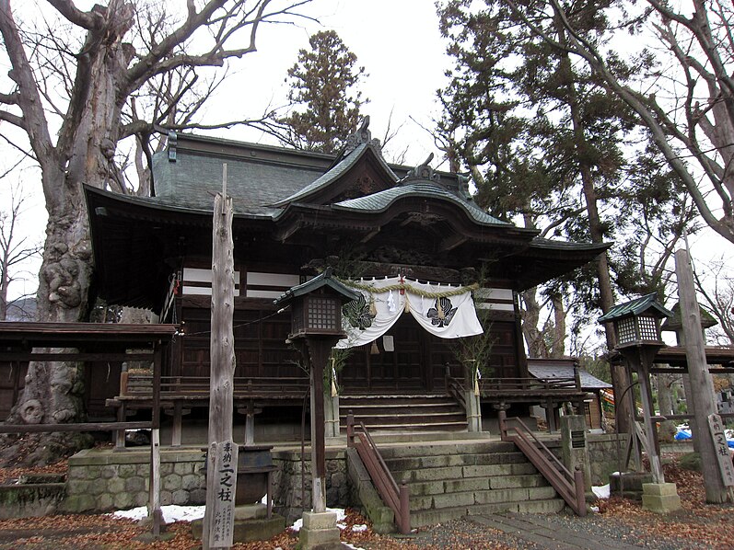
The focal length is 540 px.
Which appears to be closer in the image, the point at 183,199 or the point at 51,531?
the point at 51,531

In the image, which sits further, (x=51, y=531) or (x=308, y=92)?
(x=308, y=92)

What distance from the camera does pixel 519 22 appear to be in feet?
52.1

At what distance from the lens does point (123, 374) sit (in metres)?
10.2

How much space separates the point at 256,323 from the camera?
11.9 m

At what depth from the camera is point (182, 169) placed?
48.9 ft

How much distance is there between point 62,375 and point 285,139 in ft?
45.8

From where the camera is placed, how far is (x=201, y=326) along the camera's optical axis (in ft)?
37.7

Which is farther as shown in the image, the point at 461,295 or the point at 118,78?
the point at 118,78

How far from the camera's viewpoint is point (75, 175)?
14.1 metres

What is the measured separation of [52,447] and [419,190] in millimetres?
9582

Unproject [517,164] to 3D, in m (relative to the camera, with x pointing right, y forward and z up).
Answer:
(5.13, 18.57, 3.79)

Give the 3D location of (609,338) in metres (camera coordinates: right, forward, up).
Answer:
(7.78, 17.48, -2.06)

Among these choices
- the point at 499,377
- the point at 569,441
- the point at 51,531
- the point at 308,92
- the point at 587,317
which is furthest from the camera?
the point at 308,92

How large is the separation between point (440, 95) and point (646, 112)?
41.9 ft

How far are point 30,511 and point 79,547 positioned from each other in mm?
2244

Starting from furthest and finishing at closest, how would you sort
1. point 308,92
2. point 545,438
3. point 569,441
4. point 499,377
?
1. point 308,92
2. point 499,377
3. point 545,438
4. point 569,441

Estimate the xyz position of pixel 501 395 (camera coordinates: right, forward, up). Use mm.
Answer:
(3053, 12349, -2727)

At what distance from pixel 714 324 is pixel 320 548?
987 centimetres

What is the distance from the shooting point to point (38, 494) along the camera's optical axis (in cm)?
829

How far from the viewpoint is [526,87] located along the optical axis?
18198 mm

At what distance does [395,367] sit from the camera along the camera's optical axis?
42.8 feet

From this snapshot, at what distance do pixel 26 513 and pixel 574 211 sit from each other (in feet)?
55.4
